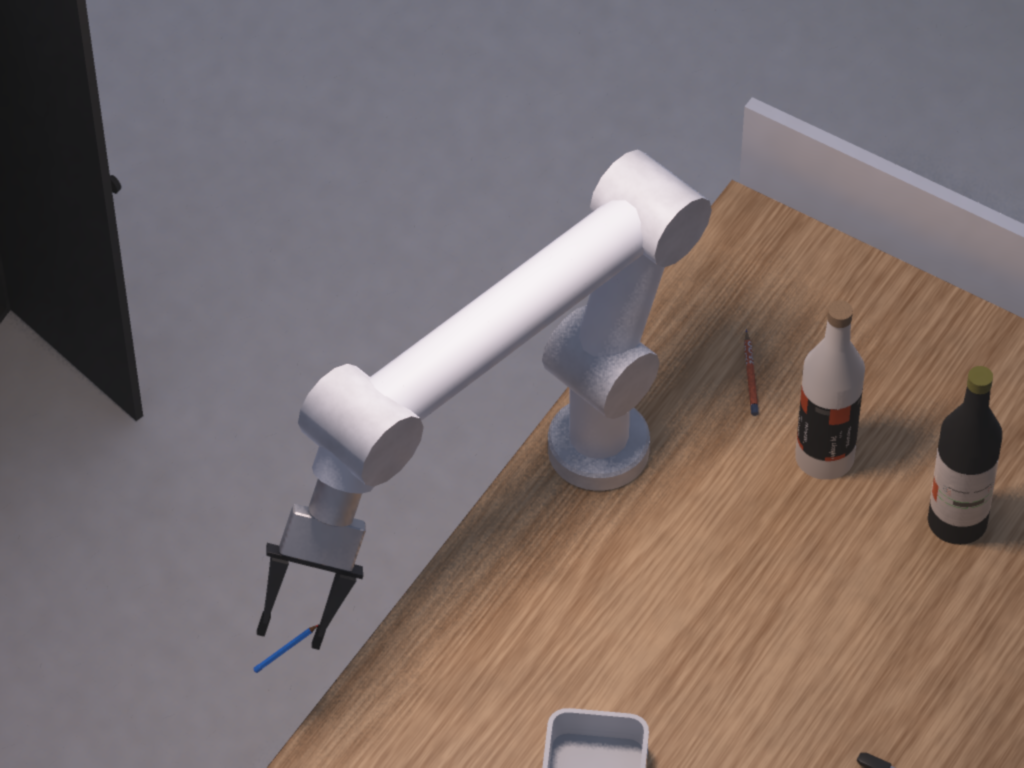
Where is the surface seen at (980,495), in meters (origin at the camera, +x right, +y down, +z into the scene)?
(0.579, 0.138, 4.597)

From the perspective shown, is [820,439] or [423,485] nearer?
[820,439]

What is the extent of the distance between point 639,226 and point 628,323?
0.160 meters

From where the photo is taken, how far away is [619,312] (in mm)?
4521

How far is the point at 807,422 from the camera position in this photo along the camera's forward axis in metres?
4.664

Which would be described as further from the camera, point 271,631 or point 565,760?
point 271,631

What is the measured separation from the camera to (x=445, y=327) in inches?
171.22

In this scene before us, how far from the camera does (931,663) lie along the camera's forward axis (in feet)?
14.991

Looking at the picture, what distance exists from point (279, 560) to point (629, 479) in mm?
560

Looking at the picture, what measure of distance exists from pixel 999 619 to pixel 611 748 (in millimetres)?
519

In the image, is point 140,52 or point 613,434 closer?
point 613,434

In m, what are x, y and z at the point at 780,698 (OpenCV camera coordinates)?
(0.328, 0.384, 4.539)

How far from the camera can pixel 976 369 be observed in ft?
14.649

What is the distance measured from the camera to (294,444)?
5.548m

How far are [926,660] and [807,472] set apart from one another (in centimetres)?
31.2

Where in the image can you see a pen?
[751, 375]

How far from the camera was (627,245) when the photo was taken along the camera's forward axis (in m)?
4.417

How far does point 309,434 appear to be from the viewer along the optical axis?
14.167 ft
